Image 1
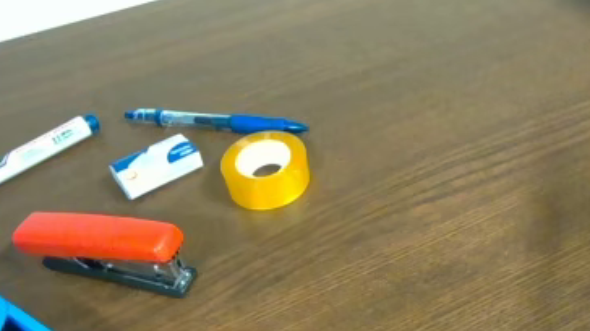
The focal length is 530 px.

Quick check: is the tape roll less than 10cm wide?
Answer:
Yes.
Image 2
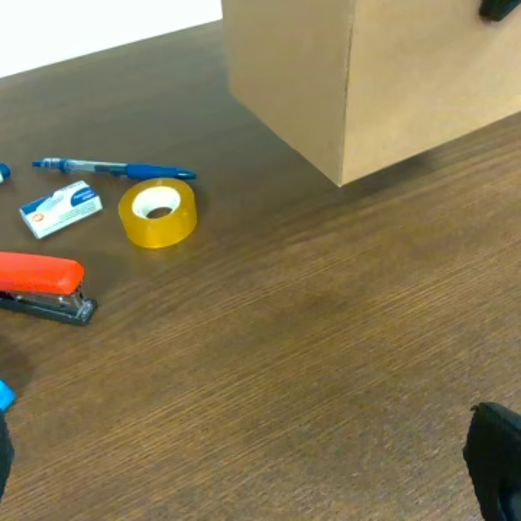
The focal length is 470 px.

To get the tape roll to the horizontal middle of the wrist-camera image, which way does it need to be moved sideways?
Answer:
Right.
